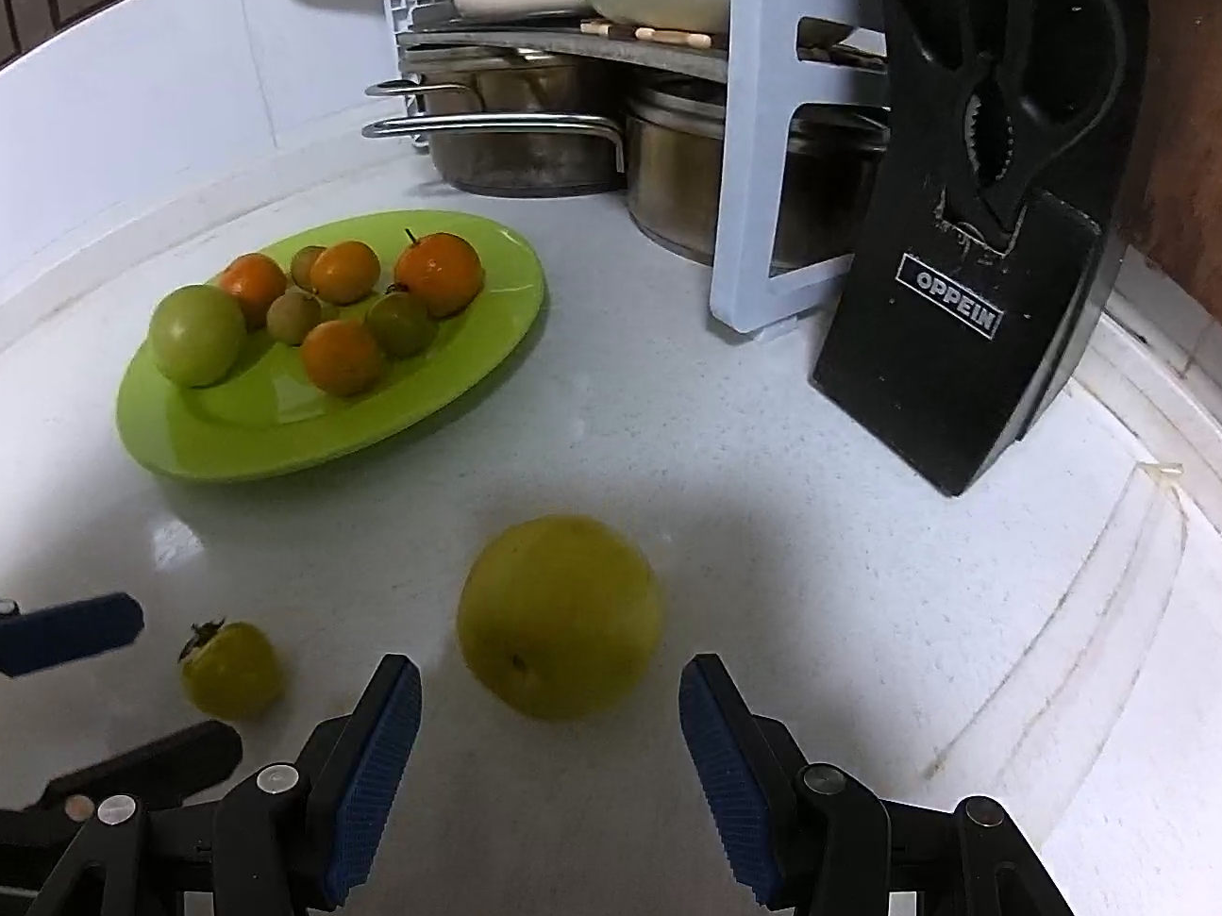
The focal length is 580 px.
what is distance between the dark green fruit at [397, 322] and the plate at [260, 424]
=> 7.3 centimetres
Is the larger yellow round fruit at [560, 607] farther from the camera than the dark green fruit at [397, 322], or is it the other way around?
=> the dark green fruit
Check whether the larger yellow round fruit at [560, 607] measures more than 3 centimetres from side to side. Yes or no?
=> yes
